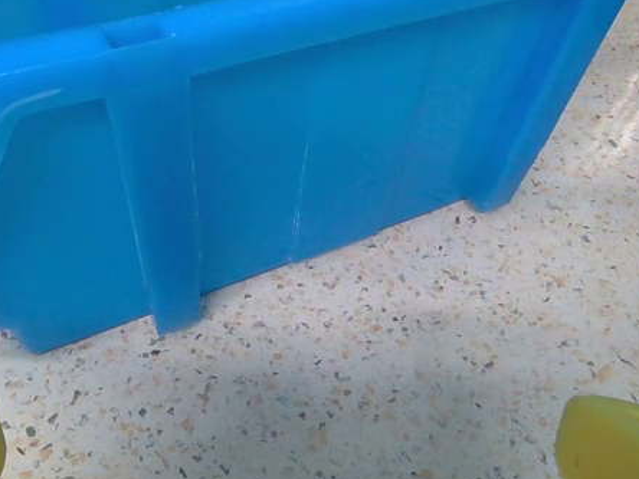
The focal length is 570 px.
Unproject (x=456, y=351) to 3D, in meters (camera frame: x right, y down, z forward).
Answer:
(0.047, 0.038, 0.199)

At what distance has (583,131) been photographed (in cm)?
28.3

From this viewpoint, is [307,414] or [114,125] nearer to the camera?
[114,125]

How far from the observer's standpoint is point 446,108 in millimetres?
180

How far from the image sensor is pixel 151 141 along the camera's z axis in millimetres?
121

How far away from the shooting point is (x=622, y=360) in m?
0.20

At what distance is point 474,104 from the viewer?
18.7 cm

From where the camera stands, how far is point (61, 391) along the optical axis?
0.563ft

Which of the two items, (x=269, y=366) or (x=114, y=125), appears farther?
(x=269, y=366)

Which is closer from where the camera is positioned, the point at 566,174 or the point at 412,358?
the point at 412,358

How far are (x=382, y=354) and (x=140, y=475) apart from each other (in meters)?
0.09

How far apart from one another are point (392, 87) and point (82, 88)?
86 millimetres

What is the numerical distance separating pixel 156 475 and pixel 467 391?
101 millimetres

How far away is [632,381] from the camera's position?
0.20m

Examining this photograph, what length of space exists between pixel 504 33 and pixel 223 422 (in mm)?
142

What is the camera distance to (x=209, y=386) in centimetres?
17.9

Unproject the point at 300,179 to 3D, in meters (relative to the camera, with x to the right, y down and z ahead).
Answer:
(-0.006, -0.018, 0.168)

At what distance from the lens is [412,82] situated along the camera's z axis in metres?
0.16

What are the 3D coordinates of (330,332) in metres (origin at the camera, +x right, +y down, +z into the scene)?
(0.003, 0.032, 0.197)

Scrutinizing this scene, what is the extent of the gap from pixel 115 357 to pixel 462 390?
0.11 metres

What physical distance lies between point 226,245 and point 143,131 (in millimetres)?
64

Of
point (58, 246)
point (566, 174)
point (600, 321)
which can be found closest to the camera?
point (58, 246)

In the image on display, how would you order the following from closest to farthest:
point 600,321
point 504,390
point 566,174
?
point 504,390
point 600,321
point 566,174
